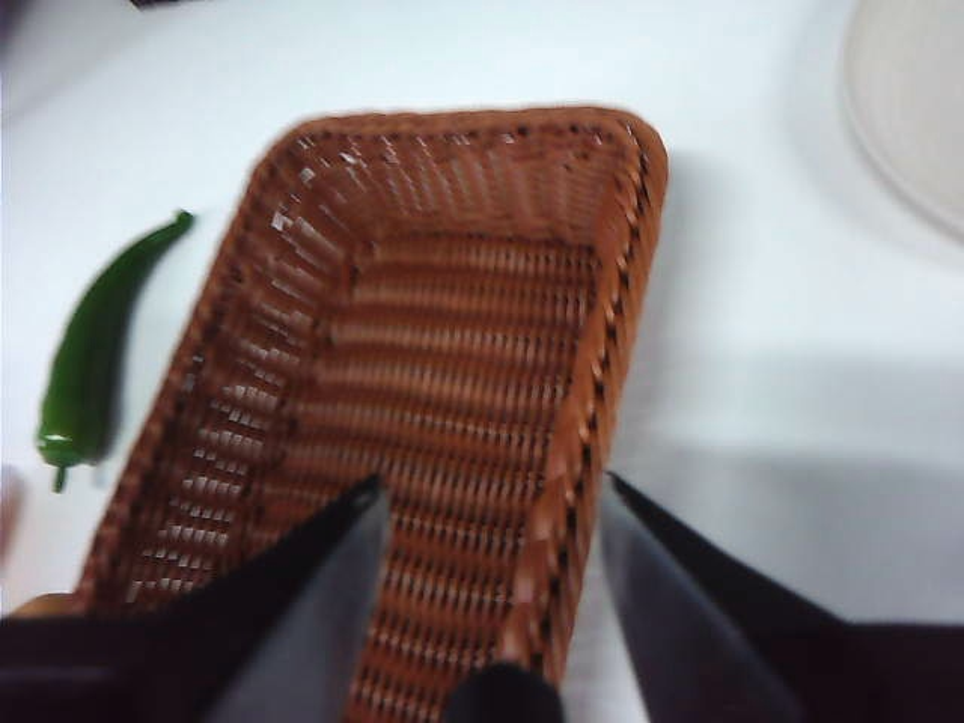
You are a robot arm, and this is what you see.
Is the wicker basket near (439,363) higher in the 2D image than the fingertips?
yes
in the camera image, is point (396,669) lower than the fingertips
yes
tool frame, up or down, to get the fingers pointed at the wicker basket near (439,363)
down
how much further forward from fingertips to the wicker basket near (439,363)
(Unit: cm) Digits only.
19.3
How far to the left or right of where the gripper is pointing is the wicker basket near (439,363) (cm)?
left by 2.6
